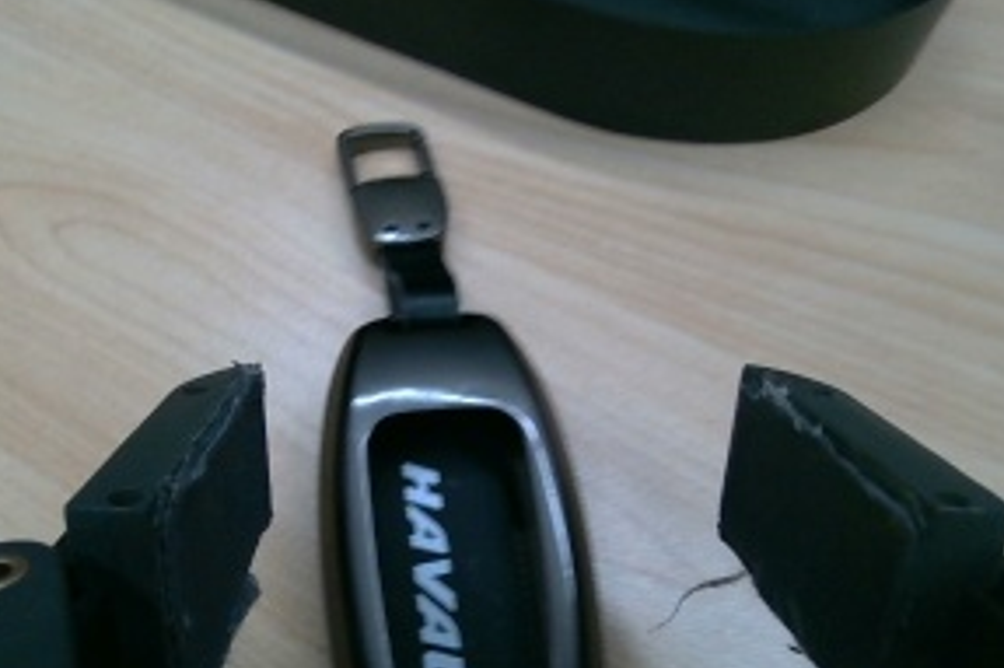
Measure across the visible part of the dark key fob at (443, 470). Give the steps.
Actual span ≈ 3.7 cm
Endpoints: (325, 485), (561, 456)
Apparent span = √((561 - 325)² + (485 - 456)²) = 238 px
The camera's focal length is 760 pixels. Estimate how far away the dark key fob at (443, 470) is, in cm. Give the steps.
Distance = focal length · actual span / apparent span = 760 · 3.7 / 238 = 11.8 cm
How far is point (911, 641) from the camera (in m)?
0.068
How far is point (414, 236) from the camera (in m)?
0.157
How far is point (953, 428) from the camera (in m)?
0.146
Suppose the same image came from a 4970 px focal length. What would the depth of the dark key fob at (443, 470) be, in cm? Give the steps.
Distance = focal length · actual span / apparent span = 4970 · 3.7 / 238 = 77.3 cm
